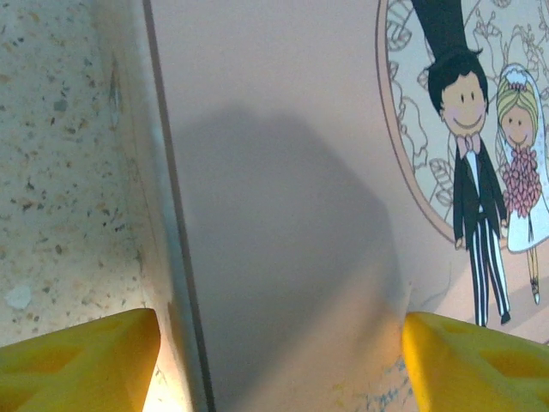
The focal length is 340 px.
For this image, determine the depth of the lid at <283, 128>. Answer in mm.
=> approx. 75 millimeters
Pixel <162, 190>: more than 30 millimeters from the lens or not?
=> yes
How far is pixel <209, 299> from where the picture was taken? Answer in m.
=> approx. 0.070 meters
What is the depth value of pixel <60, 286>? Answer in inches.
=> approx. 4.9 inches
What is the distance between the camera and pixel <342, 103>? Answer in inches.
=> approx. 3.3 inches
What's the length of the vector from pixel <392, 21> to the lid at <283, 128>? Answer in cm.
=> approx. 4.8 centimeters
